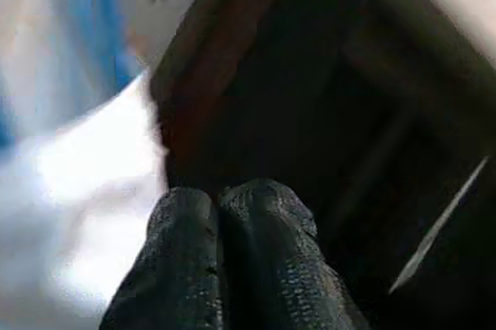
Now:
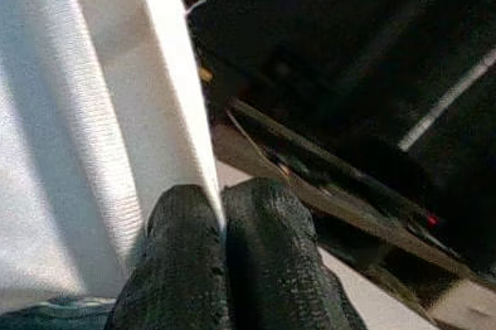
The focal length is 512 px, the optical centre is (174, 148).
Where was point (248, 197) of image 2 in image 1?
on the gripper
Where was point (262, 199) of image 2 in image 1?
on the gripper
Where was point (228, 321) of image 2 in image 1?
on the gripper
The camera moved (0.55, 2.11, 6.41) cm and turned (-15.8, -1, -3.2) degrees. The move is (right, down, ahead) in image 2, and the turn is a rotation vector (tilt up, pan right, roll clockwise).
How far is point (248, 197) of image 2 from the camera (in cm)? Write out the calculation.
Same point in image 1: it moves with the camera, so can't triangulate
Depth by eye ~ 8.6 cm
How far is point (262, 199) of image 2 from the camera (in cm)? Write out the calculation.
Same point in image 1: it moves with the camera, so can't triangulate
Depth by eye ~ 8.4 cm
